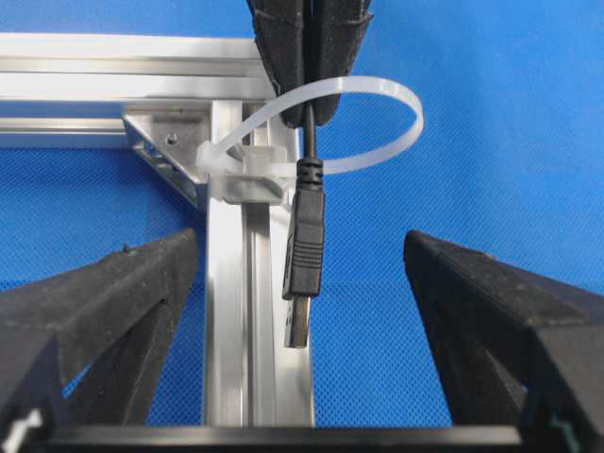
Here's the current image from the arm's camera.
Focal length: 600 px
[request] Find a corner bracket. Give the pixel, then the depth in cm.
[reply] (165, 152), 20cm
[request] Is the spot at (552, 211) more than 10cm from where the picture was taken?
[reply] Yep
